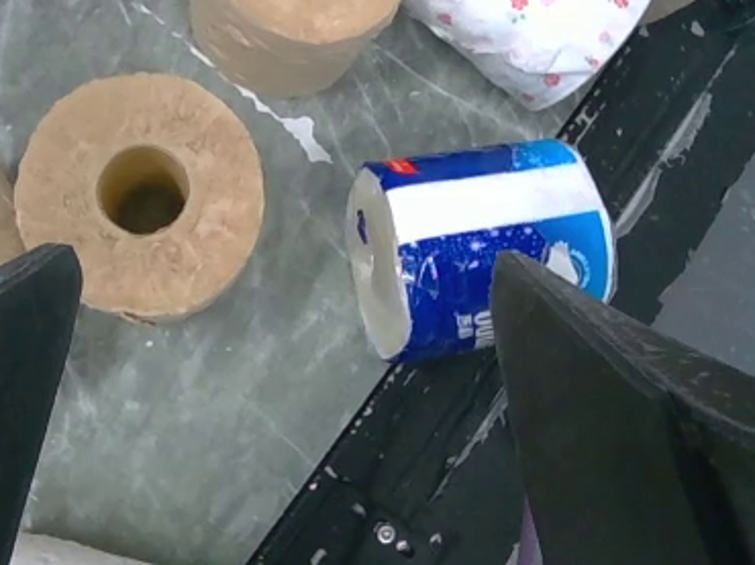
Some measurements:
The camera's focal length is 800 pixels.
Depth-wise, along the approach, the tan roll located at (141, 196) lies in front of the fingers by 17 cm.
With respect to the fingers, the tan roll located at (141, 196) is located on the left.
